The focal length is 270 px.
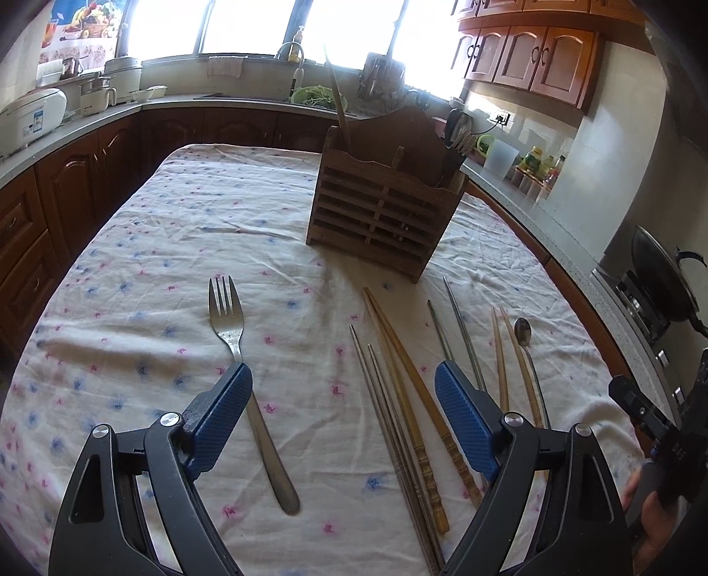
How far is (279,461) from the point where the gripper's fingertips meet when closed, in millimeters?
84

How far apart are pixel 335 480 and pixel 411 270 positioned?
23.9 centimetres

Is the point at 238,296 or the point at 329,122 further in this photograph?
the point at 329,122

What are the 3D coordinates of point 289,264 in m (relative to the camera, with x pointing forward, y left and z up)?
(0.283, 0.053, 0.027)

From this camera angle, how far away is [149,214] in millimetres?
291

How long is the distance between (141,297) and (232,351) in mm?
108

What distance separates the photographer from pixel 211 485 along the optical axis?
0.393 ft

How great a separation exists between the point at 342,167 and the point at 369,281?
0.412ft

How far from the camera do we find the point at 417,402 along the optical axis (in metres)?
0.202

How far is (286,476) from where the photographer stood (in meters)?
0.139

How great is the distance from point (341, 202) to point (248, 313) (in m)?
0.153

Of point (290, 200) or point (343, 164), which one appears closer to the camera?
point (343, 164)

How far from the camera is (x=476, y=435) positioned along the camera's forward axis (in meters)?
0.070

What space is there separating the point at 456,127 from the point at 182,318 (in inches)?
60.09

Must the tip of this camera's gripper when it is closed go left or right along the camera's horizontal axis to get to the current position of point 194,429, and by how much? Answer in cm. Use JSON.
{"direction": "left", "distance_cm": 4.3}

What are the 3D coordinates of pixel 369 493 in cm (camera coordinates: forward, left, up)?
(14.1, -1.9, -13.2)

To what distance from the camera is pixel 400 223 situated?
0.932ft

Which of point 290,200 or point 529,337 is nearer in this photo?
point 529,337

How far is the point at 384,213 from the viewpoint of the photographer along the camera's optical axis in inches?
10.97

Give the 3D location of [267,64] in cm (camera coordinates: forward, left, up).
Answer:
(121.3, 45.4, 140.3)

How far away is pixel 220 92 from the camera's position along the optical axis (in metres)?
1.276

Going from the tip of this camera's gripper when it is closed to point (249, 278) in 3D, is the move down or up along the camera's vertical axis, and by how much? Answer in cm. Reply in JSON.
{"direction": "up", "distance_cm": 4.6}

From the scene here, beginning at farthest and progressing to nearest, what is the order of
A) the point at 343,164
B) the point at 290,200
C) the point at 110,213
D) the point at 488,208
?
1. the point at 110,213
2. the point at 488,208
3. the point at 290,200
4. the point at 343,164

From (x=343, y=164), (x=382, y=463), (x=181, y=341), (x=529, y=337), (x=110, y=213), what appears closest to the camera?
(x=382, y=463)

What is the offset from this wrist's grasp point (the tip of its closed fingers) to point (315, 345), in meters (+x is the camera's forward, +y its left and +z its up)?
(0.090, 0.020, -0.010)

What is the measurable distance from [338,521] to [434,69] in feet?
7.586

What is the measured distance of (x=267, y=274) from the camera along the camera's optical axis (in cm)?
26.6
